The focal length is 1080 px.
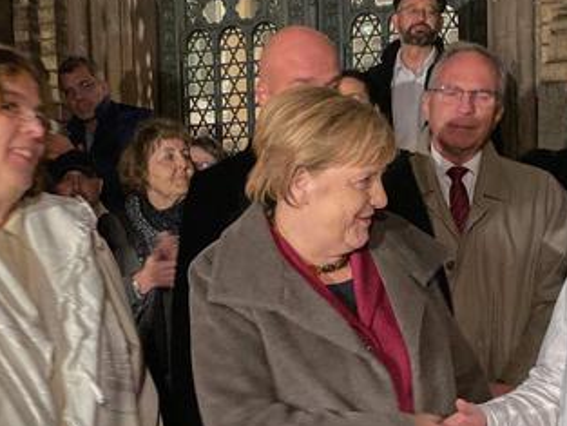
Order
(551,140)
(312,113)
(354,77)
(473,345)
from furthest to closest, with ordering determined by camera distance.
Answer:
1. (551,140)
2. (354,77)
3. (473,345)
4. (312,113)

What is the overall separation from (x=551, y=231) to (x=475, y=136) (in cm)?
36

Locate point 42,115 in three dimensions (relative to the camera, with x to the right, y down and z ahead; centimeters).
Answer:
(-56, -23, 250)

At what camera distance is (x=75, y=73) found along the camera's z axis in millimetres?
6076

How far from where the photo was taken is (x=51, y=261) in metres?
2.51

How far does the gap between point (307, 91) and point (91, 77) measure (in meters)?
3.93

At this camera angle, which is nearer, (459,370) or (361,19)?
(459,370)

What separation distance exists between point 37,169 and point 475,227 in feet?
4.25

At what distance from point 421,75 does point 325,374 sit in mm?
3529

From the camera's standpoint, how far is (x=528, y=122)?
6.16m

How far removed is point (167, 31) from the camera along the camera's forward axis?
305 inches

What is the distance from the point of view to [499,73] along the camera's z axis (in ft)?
10.7

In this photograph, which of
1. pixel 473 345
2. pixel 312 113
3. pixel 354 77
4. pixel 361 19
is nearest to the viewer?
pixel 312 113

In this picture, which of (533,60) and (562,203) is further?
(533,60)

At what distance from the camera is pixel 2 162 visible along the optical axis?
2.41m

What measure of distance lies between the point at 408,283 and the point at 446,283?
447 mm

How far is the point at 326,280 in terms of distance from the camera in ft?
7.62

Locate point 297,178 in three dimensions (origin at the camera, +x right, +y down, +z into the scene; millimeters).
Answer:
(30, -72, 2255)

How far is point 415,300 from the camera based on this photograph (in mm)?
2278

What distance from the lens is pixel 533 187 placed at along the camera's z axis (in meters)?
3.22

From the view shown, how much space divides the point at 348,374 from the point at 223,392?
256mm

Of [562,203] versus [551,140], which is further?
[551,140]

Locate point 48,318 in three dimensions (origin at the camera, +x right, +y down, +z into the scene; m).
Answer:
(-0.54, 0.24, 2.45)
